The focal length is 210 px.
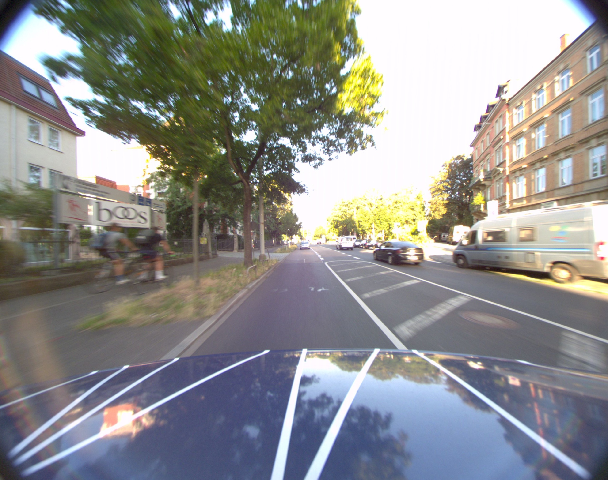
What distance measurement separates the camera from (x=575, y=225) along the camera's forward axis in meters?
6.58

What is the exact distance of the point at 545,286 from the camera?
280 inches

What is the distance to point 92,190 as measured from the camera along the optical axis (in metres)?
8.32

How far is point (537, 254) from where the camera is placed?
7.56m

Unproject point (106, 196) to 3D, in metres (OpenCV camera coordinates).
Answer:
(-8.29, -1.90, 8.91)

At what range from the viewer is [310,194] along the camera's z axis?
13075mm

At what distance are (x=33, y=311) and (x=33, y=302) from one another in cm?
97

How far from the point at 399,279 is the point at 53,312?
31.3ft

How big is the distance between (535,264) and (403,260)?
4.61 m

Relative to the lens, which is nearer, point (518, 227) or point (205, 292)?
point (205, 292)

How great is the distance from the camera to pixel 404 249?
11212 millimetres

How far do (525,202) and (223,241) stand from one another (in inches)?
1241

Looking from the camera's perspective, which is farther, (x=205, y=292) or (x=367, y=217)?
(x=367, y=217)

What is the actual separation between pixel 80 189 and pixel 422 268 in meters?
15.2

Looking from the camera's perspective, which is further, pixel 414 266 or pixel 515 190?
pixel 515 190

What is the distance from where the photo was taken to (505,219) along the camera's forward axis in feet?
28.7

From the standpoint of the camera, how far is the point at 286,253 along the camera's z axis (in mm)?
25122

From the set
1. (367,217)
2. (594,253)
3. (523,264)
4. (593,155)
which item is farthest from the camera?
(367,217)

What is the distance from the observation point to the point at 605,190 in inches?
562

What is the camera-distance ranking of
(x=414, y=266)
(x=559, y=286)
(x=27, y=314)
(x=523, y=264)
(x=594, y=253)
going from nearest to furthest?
(x=27, y=314), (x=594, y=253), (x=559, y=286), (x=523, y=264), (x=414, y=266)

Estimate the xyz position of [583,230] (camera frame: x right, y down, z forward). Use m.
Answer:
(8.35, -0.35, 6.41)

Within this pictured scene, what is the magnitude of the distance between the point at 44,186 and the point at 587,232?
27.5 m

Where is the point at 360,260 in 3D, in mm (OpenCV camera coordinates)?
(3837, 1281, 14881)
